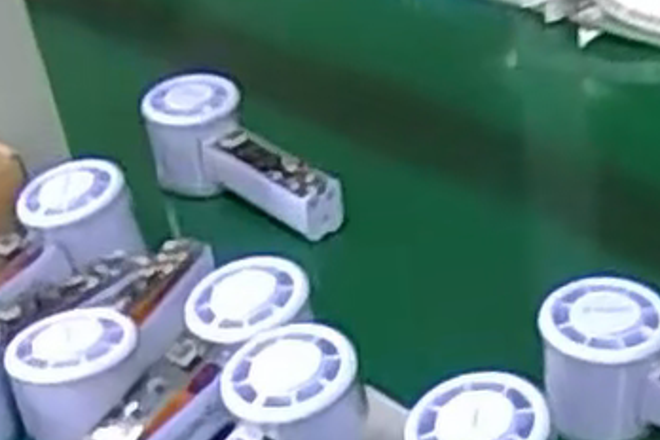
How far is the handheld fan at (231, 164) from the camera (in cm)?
75.9
